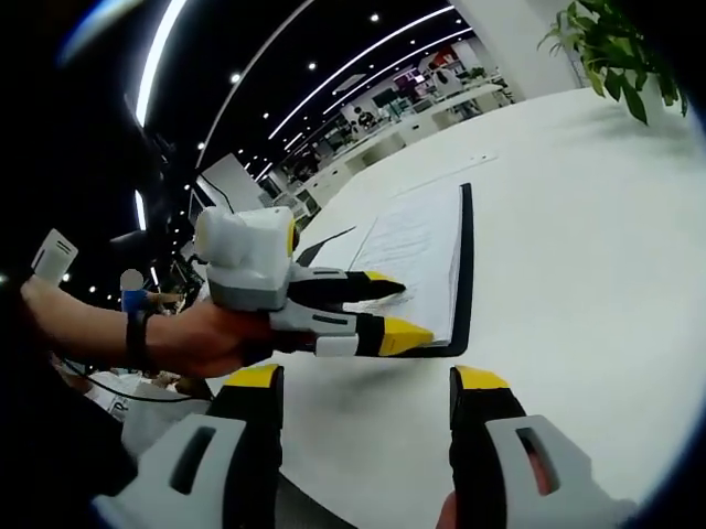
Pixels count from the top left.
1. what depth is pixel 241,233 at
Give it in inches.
Estimated at 5.4 in.
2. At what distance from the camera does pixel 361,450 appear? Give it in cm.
15.1 cm, roughly.
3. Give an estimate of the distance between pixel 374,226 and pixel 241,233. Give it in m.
About 0.341 m.
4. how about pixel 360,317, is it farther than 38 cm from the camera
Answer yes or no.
No.
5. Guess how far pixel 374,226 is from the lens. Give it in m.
Estimated at 0.456 m.
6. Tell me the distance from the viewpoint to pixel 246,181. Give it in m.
Somewhere near 4.274 m.
